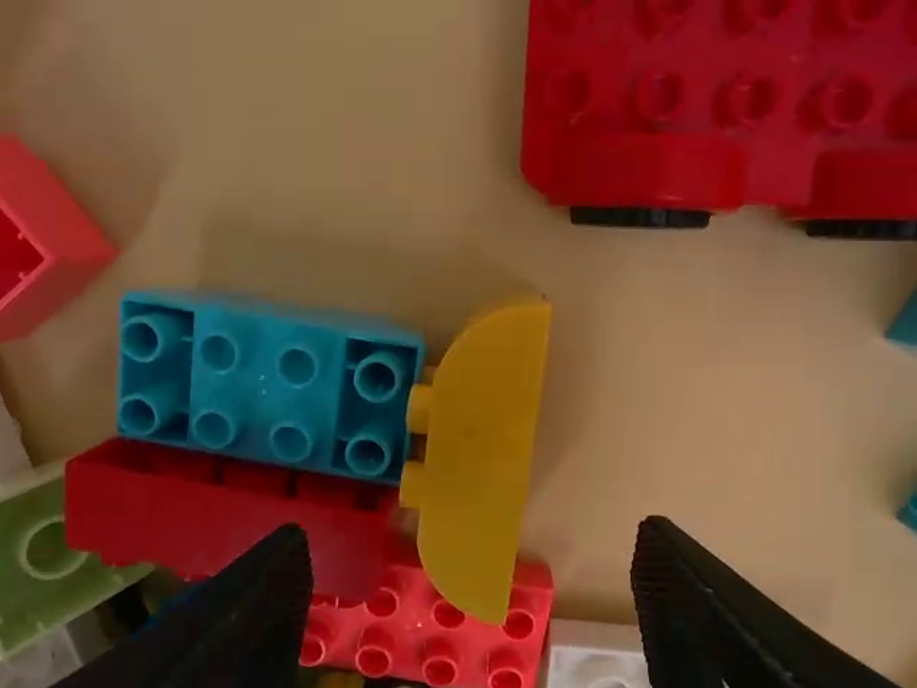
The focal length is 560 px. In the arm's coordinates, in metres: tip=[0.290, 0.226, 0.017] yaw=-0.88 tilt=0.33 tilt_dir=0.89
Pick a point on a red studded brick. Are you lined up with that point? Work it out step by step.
Red studded brick: at (430, 637)
Spot straight below the gripper: (478, 516)
Gap right in the image: about -0.013 m
Gap up in the image: about -0.042 m
Image right, in the arm's axes = (cos(yaw), sin(yaw)) = (cos(-0.88), sin(-0.88)) = (0.637, -0.771)
Image up, in the arm's axes = (-sin(yaw), cos(yaw)) = (0.771, 0.637)
Move = gap right * image right + gap up * image up = -0.013 * (0.637, -0.771) + (-0.042) * (0.771, 0.637) = (-0.041, -0.017) m
Target = tip + move = (0.290, 0.226) + (-0.041, -0.017) = (0.249, 0.209) m
Length of the move = sqrt((-0.041)^2 + (-0.017)^2) = 0.044 m
Lined up (within 0.02 m)? 0.044 >= 0.02, so no
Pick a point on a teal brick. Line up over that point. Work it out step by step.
Teal brick: at (258, 380)
Spot straight below the gripper: (478, 516)
Gap right in the image: about -0.046 m
Gap up in the image: about 0.025 m
Image right, in the arm's axes = (cos(yaw), sin(yaw)) = (cos(-0.88), sin(-0.88)) = (0.637, -0.771)
Image up, in the arm's axes = (-sin(yaw), cos(yaw)) = (0.771, 0.637)
Move = gap right * image right + gap up * image up = -0.046 * (0.637, -0.771) + 0.025 * (0.771, 0.637) = (-0.010, 0.051) m
Target = tip + move = (0.290, 0.226) + (-0.010, 0.051) = (0.280, 0.277) m
Length of the move = sqrt((-0.010)^2 + 0.051^2) = 0.052 m
Lined up to begin with (within 0.02 m)? 0.052 >= 0.02, so no
